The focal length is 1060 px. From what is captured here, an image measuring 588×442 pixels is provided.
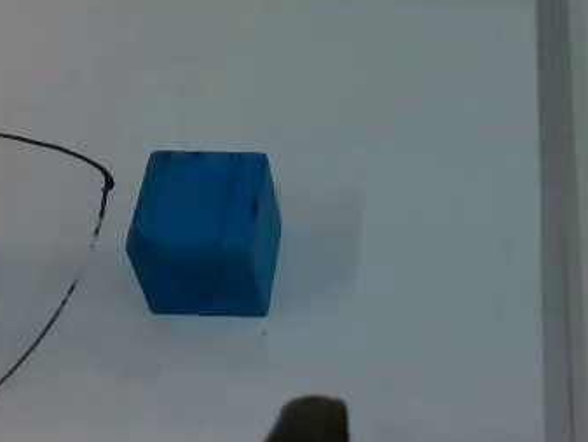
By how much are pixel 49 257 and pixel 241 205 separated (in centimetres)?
10.8

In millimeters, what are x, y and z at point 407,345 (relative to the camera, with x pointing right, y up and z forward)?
(46, -51, 434)

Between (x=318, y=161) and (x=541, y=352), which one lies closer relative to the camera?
(x=541, y=352)

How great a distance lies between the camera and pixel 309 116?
0.52 meters

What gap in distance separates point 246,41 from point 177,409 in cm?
21.4

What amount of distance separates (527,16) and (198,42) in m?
0.17

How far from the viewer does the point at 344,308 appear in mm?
448

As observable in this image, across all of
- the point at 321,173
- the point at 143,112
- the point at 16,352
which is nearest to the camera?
the point at 16,352

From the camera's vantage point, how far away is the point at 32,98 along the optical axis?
550mm

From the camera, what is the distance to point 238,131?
1.705 feet

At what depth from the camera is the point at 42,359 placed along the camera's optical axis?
452 mm

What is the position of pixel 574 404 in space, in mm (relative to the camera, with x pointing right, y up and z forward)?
(109, -72, 409)

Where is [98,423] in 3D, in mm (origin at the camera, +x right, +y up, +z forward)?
(-76, -79, 430)

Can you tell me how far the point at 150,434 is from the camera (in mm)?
424

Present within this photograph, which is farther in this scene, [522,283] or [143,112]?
[143,112]

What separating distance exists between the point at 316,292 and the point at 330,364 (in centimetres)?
3.6

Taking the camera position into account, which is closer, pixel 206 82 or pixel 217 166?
pixel 217 166

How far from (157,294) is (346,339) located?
79 mm

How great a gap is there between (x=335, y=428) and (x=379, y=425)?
31.0 cm

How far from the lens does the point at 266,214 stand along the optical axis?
1.429ft

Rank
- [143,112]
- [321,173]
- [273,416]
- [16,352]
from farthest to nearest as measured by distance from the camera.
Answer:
[143,112] → [321,173] → [16,352] → [273,416]

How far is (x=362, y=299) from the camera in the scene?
45.0cm

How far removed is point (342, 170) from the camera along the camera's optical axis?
1.627 feet
